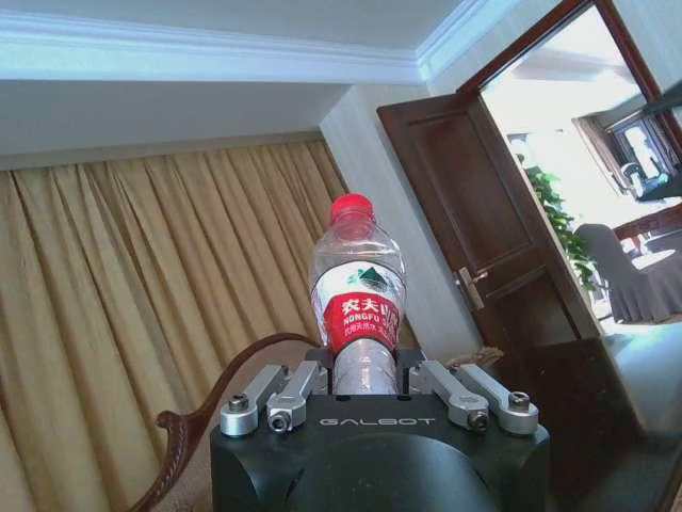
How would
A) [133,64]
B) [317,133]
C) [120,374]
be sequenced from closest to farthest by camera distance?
[133,64] → [120,374] → [317,133]

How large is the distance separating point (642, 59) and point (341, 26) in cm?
154.8

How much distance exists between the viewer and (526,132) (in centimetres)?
266.5

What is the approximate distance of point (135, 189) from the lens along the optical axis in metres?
2.43

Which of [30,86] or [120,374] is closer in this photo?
[30,86]

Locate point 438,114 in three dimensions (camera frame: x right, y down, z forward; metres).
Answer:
(0.584, -0.898, 2.562)

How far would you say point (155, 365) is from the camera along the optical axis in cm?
212.5

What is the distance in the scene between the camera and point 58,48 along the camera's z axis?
62.90 inches

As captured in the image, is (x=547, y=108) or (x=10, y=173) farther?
(x=547, y=108)

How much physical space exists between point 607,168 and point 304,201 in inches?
77.97

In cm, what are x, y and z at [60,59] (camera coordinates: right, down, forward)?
(-107.8, -77.1, 158.8)

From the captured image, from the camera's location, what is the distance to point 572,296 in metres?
2.60

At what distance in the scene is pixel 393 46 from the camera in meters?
2.78

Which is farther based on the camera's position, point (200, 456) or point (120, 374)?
point (120, 374)

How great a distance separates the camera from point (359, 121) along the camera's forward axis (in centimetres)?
256.9

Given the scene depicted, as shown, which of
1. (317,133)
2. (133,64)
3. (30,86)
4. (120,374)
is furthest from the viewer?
(317,133)

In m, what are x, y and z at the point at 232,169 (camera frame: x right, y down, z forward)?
(-0.751, -0.631, 2.861)

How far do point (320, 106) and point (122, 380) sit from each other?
1.91 m

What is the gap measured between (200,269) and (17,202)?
948 millimetres

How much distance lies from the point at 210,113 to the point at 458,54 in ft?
5.50

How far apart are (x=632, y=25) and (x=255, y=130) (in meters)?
2.09

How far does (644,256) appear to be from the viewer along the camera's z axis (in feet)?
8.00

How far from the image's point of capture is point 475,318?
7.479 feet
